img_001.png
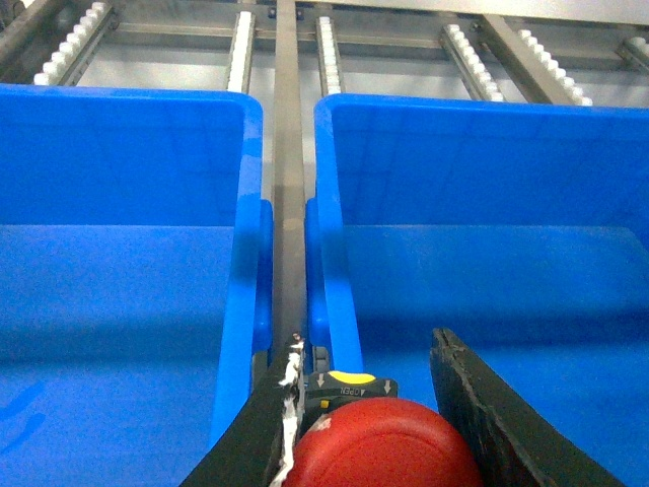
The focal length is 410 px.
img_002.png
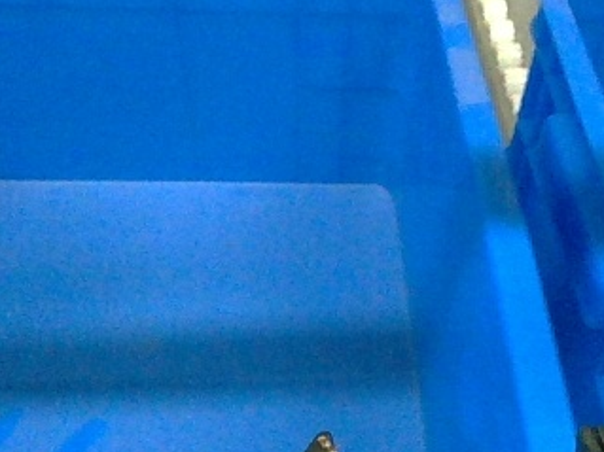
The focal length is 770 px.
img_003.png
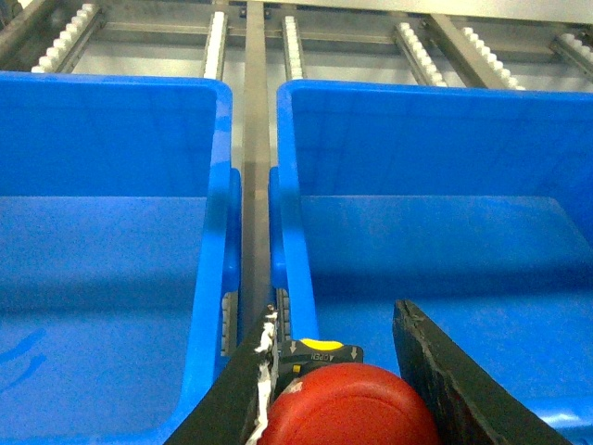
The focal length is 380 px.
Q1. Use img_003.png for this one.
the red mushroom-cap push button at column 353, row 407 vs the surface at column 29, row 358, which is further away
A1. The surface at column 29, row 358.

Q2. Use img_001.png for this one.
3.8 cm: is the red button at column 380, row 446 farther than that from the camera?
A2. Yes.

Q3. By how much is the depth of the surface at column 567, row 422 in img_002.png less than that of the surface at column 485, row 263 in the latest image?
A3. 24.5 cm.

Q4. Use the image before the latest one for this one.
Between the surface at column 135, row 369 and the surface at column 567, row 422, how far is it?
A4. 26.8 cm.

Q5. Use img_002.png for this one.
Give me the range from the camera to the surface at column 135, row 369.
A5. 43.0 cm.

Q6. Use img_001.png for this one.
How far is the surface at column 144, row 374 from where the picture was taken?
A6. 35.9 cm.

